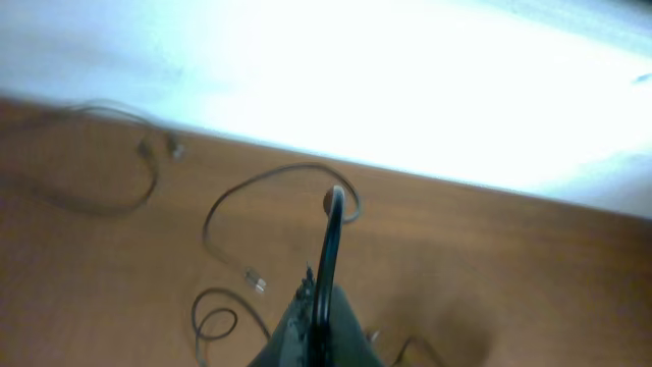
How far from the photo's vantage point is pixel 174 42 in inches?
16.95

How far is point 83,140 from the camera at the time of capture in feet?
1.763

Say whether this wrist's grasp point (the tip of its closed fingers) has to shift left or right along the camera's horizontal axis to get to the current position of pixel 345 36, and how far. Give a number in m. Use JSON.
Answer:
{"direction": "right", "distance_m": 0.025}

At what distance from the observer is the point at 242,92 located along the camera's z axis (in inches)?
19.98

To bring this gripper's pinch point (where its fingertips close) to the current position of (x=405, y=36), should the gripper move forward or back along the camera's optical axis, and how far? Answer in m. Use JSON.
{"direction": "forward", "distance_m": 0.323}

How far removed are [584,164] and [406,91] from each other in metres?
0.444

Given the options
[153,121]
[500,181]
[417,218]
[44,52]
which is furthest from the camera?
[500,181]

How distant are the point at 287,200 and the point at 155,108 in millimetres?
267

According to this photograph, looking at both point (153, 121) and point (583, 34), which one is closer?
point (583, 34)

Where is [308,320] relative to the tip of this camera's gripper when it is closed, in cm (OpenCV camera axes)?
(-0.3, -0.4, -2.4)

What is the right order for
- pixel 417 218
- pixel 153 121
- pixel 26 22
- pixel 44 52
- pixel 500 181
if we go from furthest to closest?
pixel 500 181 → pixel 417 218 → pixel 153 121 → pixel 44 52 → pixel 26 22

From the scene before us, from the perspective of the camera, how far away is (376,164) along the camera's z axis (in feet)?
2.217

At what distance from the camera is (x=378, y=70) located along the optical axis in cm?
46.5

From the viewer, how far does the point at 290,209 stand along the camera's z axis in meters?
0.585

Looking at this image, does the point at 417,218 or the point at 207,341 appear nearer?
the point at 207,341

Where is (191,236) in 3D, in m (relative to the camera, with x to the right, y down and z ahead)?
(-0.212, 0.081, 0.515)

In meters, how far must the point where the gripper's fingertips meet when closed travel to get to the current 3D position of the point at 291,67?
0.421

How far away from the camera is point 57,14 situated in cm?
40.2

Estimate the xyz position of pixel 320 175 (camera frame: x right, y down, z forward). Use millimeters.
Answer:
(-13, -16, 637)

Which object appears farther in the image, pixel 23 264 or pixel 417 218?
pixel 417 218

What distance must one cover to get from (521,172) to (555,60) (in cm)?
30.2

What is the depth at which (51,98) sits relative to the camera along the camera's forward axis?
20.81 inches

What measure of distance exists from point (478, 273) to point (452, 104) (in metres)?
0.331

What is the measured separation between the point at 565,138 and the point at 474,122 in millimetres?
185

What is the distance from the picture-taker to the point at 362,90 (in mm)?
498

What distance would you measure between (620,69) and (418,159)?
12.78 inches

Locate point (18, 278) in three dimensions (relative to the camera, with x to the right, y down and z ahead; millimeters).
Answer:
(-401, 123, 427)
